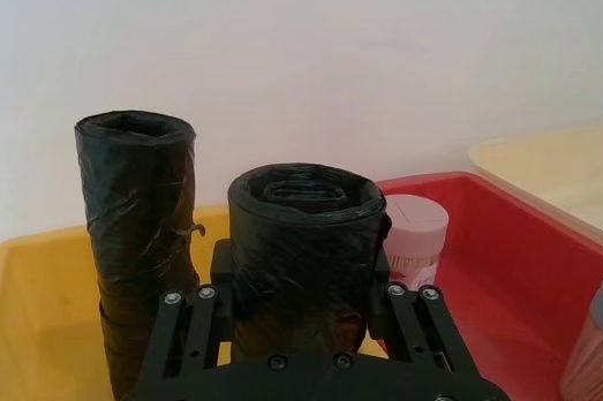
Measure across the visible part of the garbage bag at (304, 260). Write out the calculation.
Actual size ~ 4.9 cm
Endpoints: (233, 262), (375, 259)
Size in pixels = sqrt((375 - 233)**2 + (262 - 259)**2) = 142 px
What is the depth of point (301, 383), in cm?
11.1
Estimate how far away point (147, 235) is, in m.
0.21
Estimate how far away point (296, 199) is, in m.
0.16
